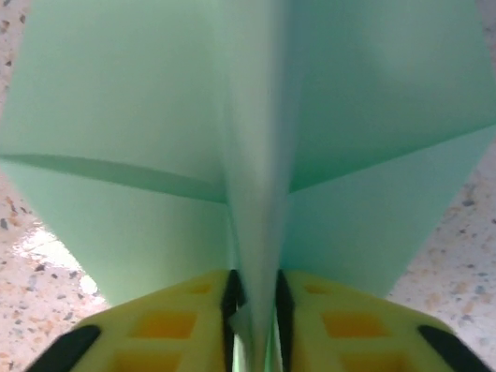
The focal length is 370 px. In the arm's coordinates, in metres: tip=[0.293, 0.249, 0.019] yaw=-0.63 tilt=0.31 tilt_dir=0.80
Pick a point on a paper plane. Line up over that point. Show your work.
Paper plane: pixel (138, 81)
Spot straight below the gripper: (256, 288)
Error right in the picture ≈ -0.029 m
Error up in the picture ≈ 0.052 m
Picture right, in the arm's axes = (cos(yaw), sin(yaw)) = (cos(-0.63), sin(-0.63)) = (0.808, -0.589)
Picture up, in the arm's axes = (-sin(yaw), cos(yaw)) = (0.589, 0.808)
Move = error right × picture right + error up × picture up = -0.029 × (0.808, -0.589) + 0.052 × (0.589, 0.808) = (0.007, 0.059) m
Target = tip + move = (0.293, 0.249) + (0.007, 0.059) = (0.300, 0.308) m
Distance to move = √(0.007² + 0.059²) = 0.059 m
Lined up before moving (within 0.02 m)? 0.059 ≥ 0.02, so no
